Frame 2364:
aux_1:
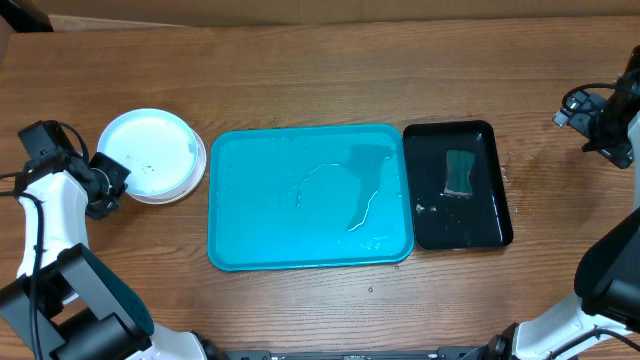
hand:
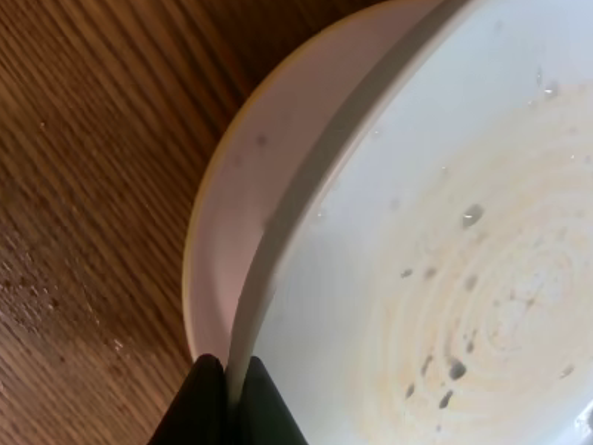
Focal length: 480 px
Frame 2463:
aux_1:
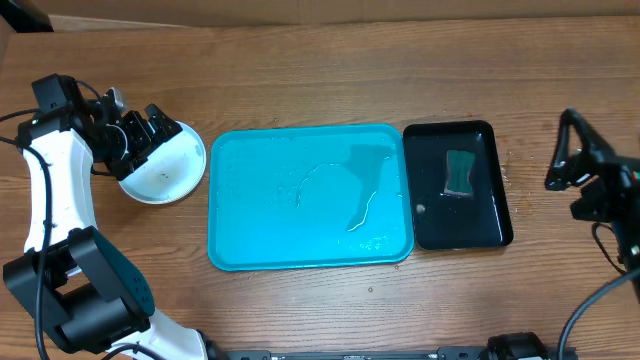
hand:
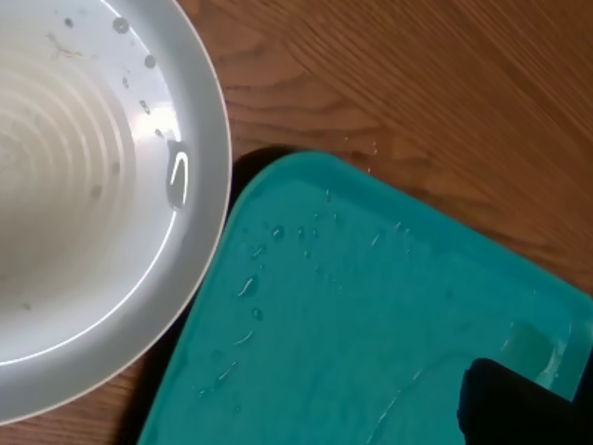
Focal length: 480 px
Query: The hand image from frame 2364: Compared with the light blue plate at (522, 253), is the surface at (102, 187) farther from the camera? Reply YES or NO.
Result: YES
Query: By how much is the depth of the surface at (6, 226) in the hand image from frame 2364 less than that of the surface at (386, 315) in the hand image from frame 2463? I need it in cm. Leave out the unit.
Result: 18.7
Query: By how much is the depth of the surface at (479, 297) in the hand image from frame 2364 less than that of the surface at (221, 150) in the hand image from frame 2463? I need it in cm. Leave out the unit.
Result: 8.0
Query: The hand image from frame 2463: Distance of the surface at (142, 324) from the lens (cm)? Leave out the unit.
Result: 20.2
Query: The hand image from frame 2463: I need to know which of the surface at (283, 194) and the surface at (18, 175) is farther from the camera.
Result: surface at (283, 194)
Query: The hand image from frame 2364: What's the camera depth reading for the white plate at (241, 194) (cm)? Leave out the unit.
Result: 13.6
